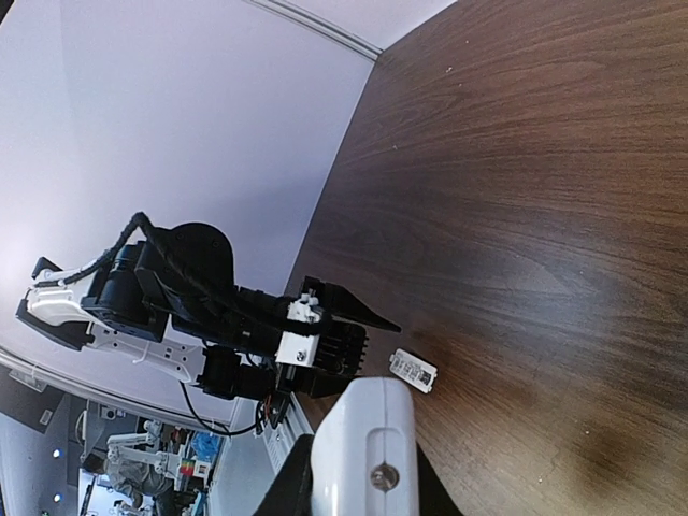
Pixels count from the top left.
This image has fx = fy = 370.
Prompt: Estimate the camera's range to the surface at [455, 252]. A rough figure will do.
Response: 13 in

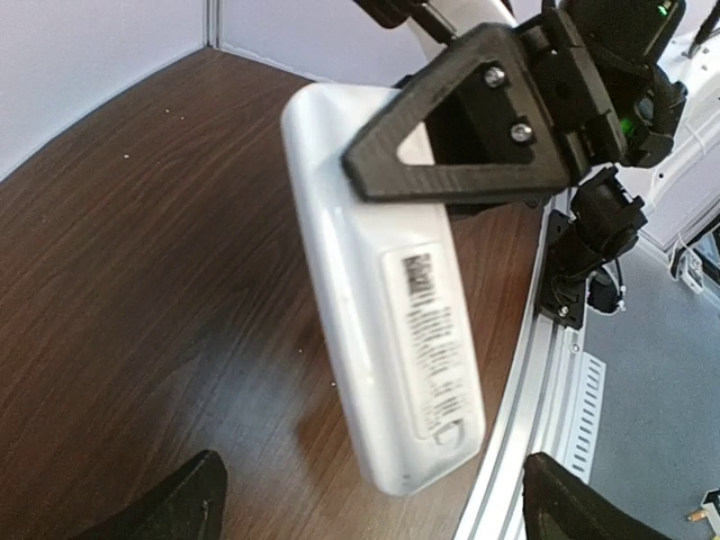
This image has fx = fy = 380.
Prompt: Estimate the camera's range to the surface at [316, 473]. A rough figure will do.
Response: 11 in

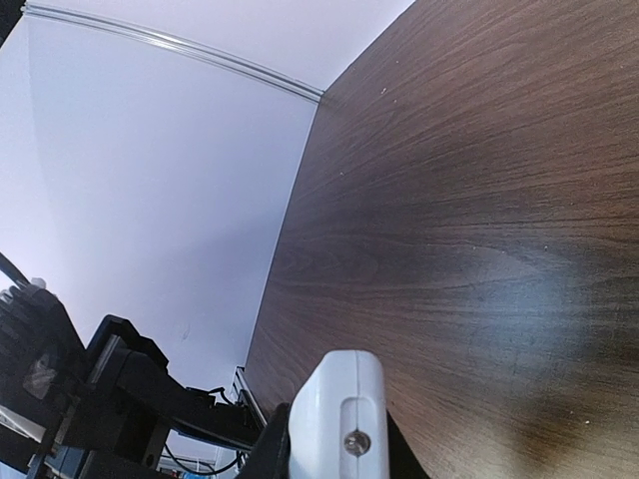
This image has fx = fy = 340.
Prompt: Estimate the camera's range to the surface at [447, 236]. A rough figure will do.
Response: 10 in

